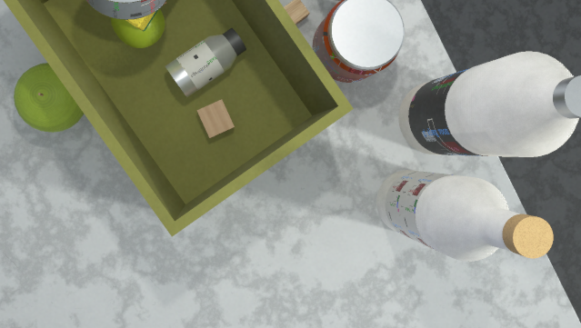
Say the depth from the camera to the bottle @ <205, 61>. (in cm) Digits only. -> 67.4
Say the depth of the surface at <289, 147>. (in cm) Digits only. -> 56.1
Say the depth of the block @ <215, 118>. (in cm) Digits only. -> 70.0
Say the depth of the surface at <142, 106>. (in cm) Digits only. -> 70.9
